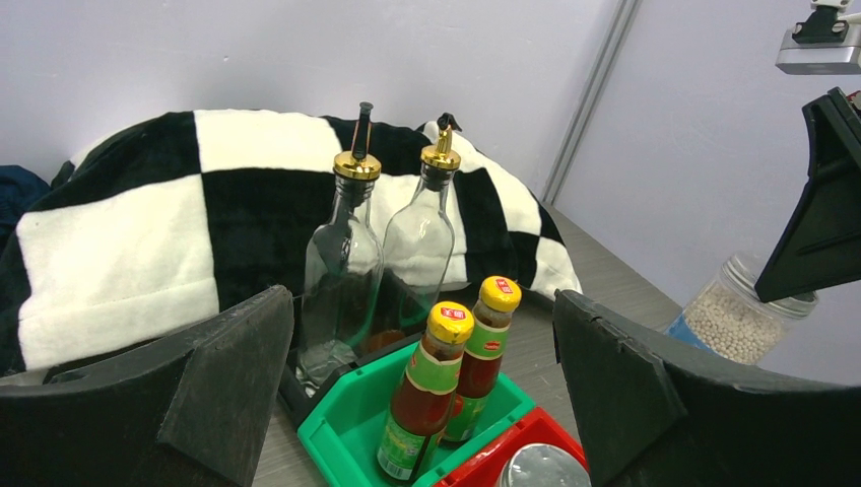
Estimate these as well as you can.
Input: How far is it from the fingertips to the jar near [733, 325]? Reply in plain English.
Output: About 266 millimetres from the jar near [733, 325].
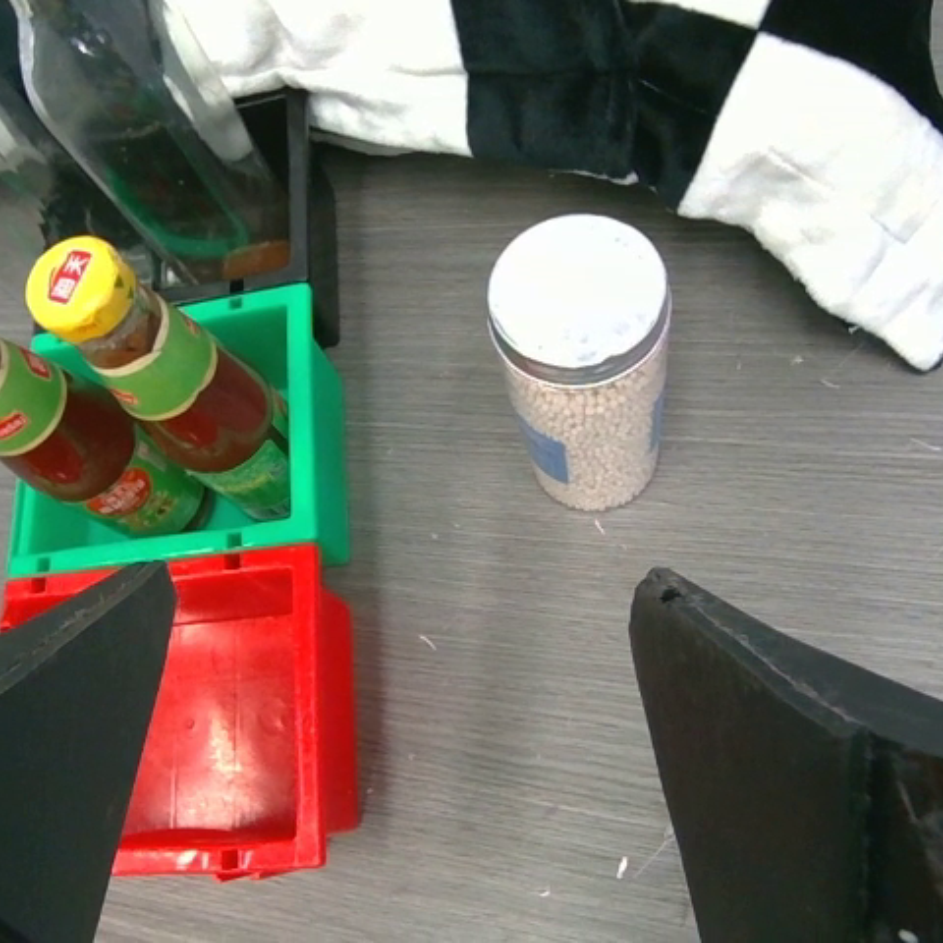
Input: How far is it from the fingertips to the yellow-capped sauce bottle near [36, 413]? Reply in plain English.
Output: About 217 millimetres from the yellow-capped sauce bottle near [36, 413].
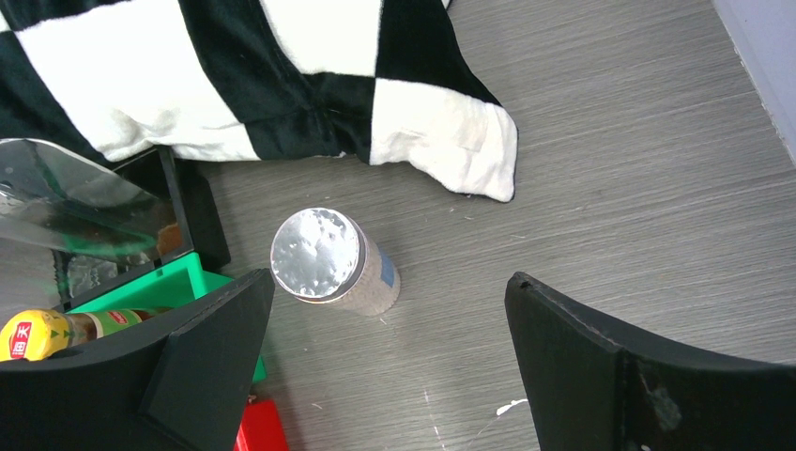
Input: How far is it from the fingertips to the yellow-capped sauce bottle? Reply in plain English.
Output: About 194 millimetres from the yellow-capped sauce bottle.
